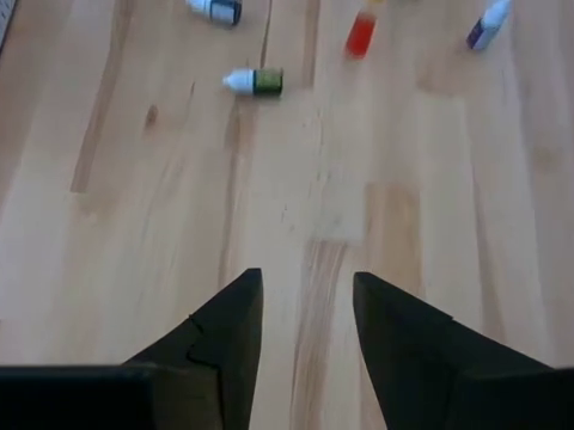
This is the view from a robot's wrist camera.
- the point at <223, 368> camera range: 6.0 cm
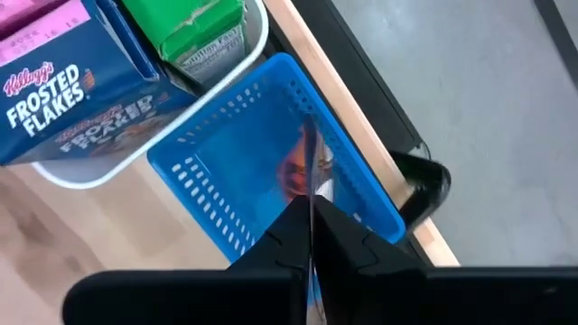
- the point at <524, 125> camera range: 118.4 cm
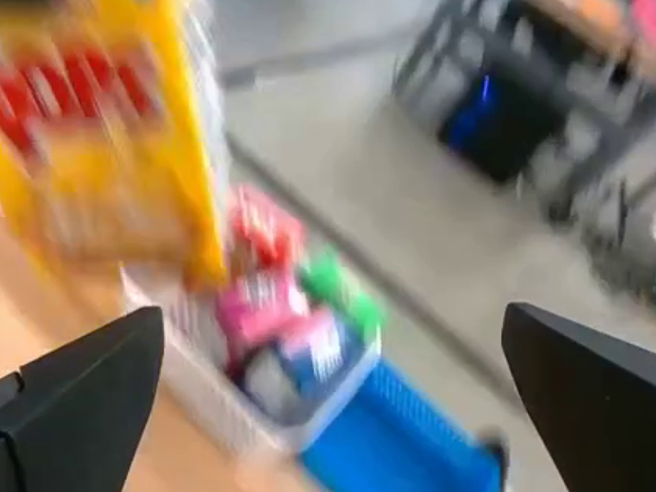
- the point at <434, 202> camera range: 240.0 cm
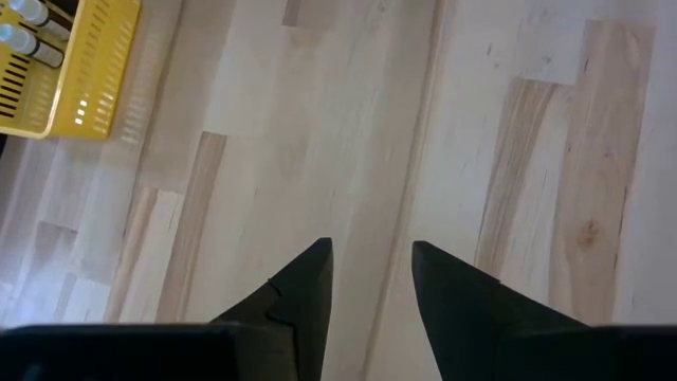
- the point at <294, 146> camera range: 25.6 cm
